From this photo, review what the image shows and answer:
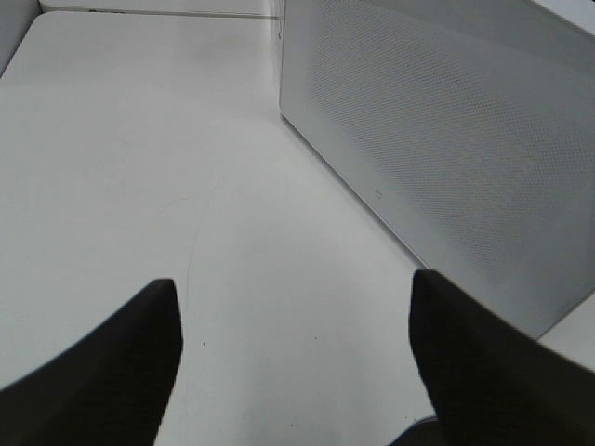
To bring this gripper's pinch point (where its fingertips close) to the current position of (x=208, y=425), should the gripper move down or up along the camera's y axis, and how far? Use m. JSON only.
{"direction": "down", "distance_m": 0.131}

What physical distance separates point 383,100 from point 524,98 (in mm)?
132

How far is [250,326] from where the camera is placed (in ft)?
1.273

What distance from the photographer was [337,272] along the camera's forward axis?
1.391 ft

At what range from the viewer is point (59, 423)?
6.3 cm

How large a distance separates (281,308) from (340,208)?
0.417 ft

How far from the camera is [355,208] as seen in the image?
473mm

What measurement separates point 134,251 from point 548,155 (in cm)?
34.9

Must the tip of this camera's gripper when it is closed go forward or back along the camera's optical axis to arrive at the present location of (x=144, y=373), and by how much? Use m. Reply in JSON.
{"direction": "back", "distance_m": 0.025}

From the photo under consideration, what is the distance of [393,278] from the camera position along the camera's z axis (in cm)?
42.1

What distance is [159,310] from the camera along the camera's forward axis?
0.340ft

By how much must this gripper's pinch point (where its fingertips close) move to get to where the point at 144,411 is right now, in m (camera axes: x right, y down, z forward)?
(-0.031, 0.011, -0.025)

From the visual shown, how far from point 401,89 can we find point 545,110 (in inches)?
4.75

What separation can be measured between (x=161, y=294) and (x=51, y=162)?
0.469 m

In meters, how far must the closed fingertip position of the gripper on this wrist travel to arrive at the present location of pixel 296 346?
0.272

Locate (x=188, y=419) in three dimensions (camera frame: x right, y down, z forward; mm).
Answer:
(-79, 160, 340)

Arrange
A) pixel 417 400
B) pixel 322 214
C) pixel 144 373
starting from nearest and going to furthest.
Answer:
pixel 144 373
pixel 417 400
pixel 322 214

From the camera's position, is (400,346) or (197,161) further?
(197,161)

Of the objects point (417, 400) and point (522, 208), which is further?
point (417, 400)

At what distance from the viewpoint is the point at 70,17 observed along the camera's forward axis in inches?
27.68

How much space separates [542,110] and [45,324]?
39.9 centimetres

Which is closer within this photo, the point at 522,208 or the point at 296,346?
the point at 522,208

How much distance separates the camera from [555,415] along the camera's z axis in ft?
0.200

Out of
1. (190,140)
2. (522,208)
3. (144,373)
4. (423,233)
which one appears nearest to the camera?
(144,373)

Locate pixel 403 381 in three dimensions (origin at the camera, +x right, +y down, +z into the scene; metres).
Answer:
(0.085, 0.140, 0.362)

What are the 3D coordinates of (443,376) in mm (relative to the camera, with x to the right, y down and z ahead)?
(32, 38, 100)

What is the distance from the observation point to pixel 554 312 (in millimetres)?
303
